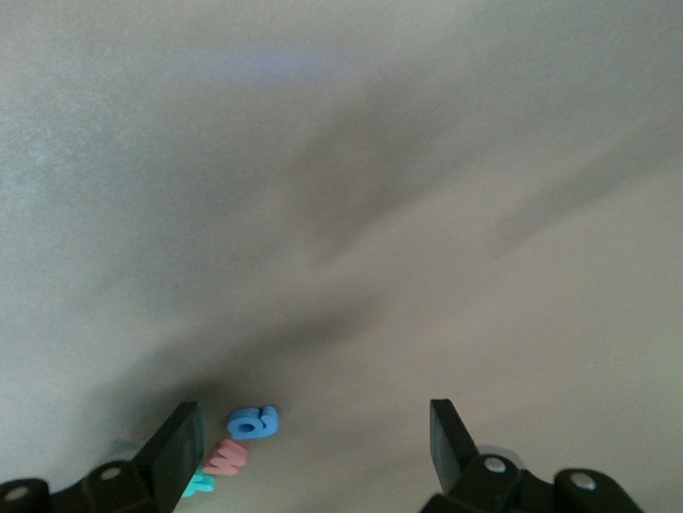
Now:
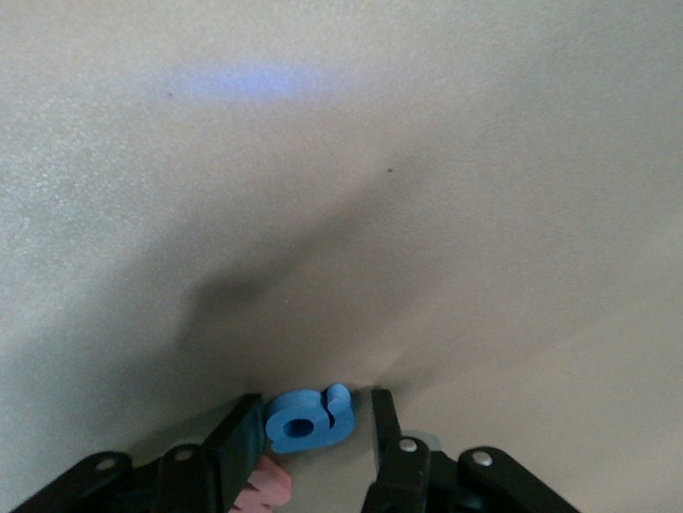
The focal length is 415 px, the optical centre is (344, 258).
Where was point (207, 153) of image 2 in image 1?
[193, 308]
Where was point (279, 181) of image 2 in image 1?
[229, 319]
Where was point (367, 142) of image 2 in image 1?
[272, 304]
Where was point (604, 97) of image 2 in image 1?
[395, 285]
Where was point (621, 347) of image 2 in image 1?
[435, 392]
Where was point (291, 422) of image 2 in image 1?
[242, 425]
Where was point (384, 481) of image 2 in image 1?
on the gripper
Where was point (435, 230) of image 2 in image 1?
[314, 339]
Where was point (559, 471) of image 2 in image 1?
[413, 454]
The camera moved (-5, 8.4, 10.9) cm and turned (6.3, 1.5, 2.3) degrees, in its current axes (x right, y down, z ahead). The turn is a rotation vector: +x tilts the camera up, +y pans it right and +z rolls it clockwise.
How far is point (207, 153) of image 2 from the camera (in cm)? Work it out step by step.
Match in image 1: (193, 308)
Lens distortion: small
Corrected for the turn = (193, 308) rotated by (-6.3, -1.5, -2.3) degrees = (180, 362)
Parallax in y = 362 - 153 = 209 px
Pixels from centre = 362 - 258 = 104 px
Depth = (focal length · move down - pixels from centre · move ahead) / parallax = (415 · 8.4 - 104 · 10.9) / 209 = (3486 - 1133.6) / 209 = 2352.4 / 209 = 11.3 cm
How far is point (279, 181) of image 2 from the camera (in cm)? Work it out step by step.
Match in image 1: (229, 319)
Lens distortion: small
Corrected for the turn = (229, 319) rotated by (-6.3, -1.5, -2.3) degrees = (218, 372)
Parallax in y = 372 - 181 = 191 px
Pixels from centre = 372 - 258 = 114 px
Depth = (focal length · move down - pixels from centre · move ahead) / parallax = (415 · 8.4 - 114 · 10.9) / 191 = (3486 - 1242.6) / 191 = 2243.4 / 191 = 11.7 cm
